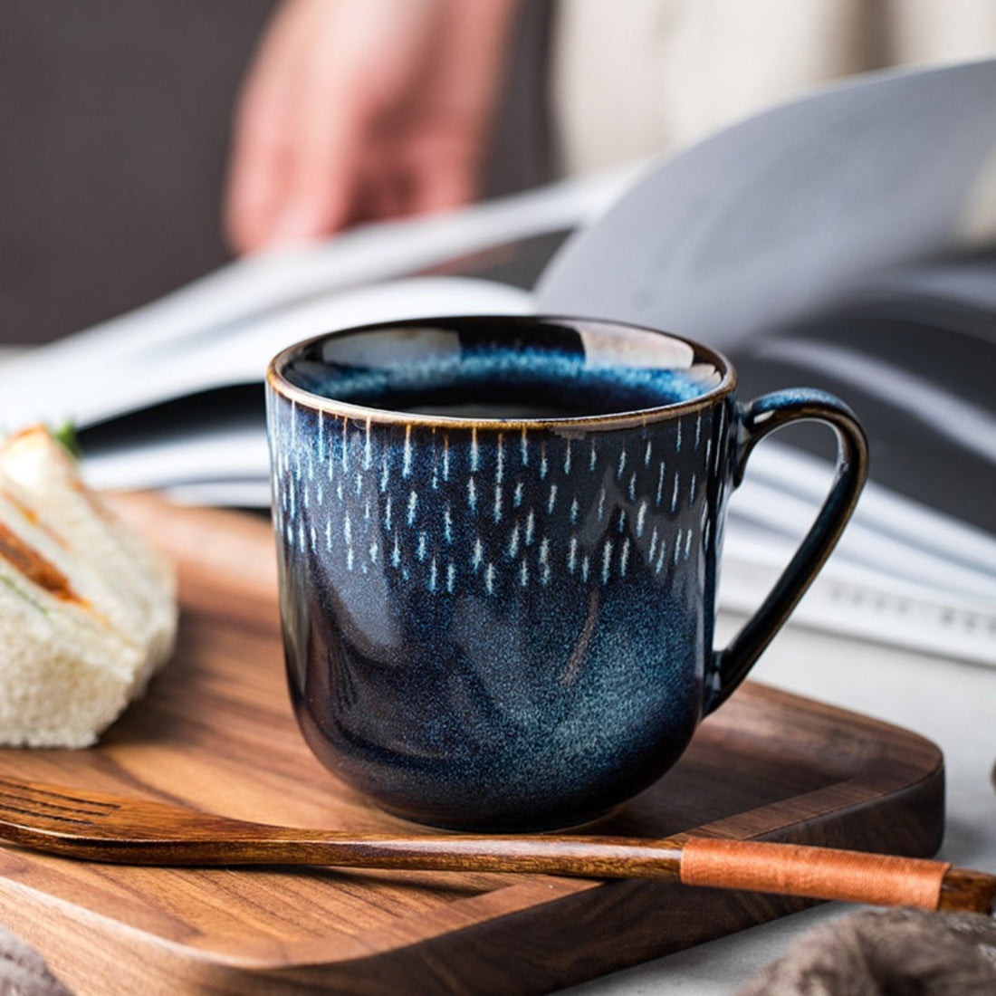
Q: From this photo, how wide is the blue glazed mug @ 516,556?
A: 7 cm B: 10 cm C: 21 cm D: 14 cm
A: B
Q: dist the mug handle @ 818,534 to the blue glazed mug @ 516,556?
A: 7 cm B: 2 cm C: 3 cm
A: A
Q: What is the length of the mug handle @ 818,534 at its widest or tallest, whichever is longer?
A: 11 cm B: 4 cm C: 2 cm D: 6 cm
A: D
